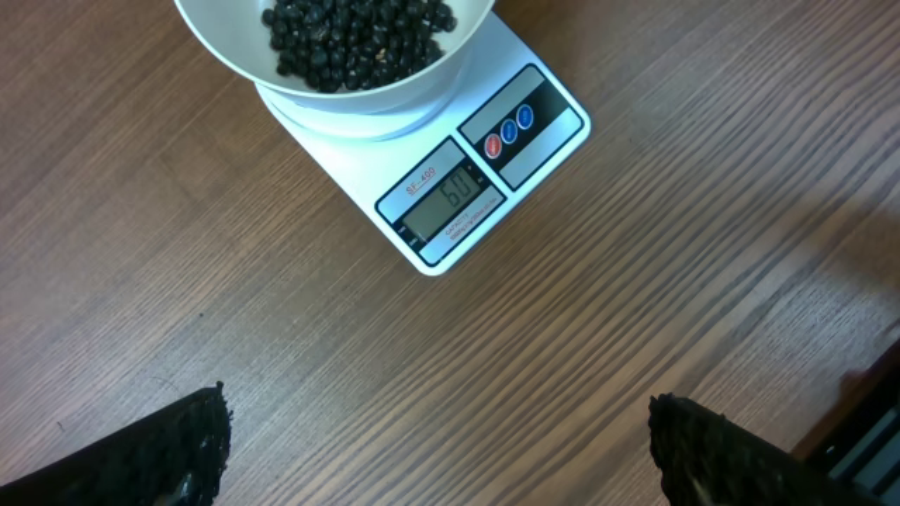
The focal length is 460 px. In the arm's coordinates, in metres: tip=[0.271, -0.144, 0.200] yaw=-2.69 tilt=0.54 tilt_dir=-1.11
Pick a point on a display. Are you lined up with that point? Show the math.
Display: at (457, 190)
Where the gripper would land: (453, 331)
Gap right in the image ~ 0.002 m
Gap up in the image ~ 0.091 m
Image right, in the arm's axes = (cos(yaw), sin(yaw)) = (cos(-2.69), sin(-2.69)) = (-0.900, -0.436)
Image up, in the arm's axes = (-sin(yaw), cos(yaw)) = (0.436, -0.900)
Move = gap right * image right + gap up * image up = 0.002 * (-0.900, -0.436) + 0.091 * (0.436, -0.900) = (0.038, -0.083) m
New position = tip + move = (0.271, -0.144) + (0.038, -0.083) = (0.309, -0.227) m
Length of the move = sqrt(0.038**2 + (-0.083)**2) = 0.091 m
Lined up (within 0.02 m)? 0.091 >= 0.02, so no
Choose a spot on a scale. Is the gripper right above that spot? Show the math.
Scale: at (439, 162)
Where the gripper would land: (453, 331)
Gap right in the image ~ -0.009 m
Gap up in the image ~ 0.109 m
Image right, in the arm's axes = (cos(yaw), sin(yaw)) = (cos(-2.69), sin(-2.69)) = (-0.900, -0.436)
Image up, in the arm's axes = (-sin(yaw), cos(yaw)) = (0.436, -0.900)
Move = gap right * image right + gap up * image up = -0.009 * (-0.900, -0.436) + 0.109 * (0.436, -0.900) = (0.056, -0.094) m
New position = tip + move = (0.271, -0.144) + (0.056, -0.094) = (0.327, -0.238) m
Length of the move = sqrt(0.056**2 + (-0.094)**2) = 0.109 m
Lined up (within 0.02 m)? 0.109 >= 0.02, so no
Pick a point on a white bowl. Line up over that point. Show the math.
White bowl: at (227, 26)
Where the gripper would land: (453, 331)
Gap right in the image ~ -0.123 m
Gap up in the image ~ 0.168 m
Image right, in the arm's axes = (cos(yaw), sin(yaw)) = (cos(-2.69), sin(-2.69)) = (-0.900, -0.436)
Image up, in the arm's axes = (-sin(yaw), cos(yaw)) = (0.436, -0.900)
Move = gap right * image right + gap up * image up = -0.123 * (-0.900, -0.436) + 0.168 * (0.436, -0.900) = (0.184, -0.098) m
New position = tip + move = (0.271, -0.144) + (0.184, -0.098) = (0.455, -0.242) m
Length of the move = sqrt(0.184**2 + (-0.098)**2) = 0.208 m
Lined up already (within 0.02 m)? 0.208 >= 0.02, so no
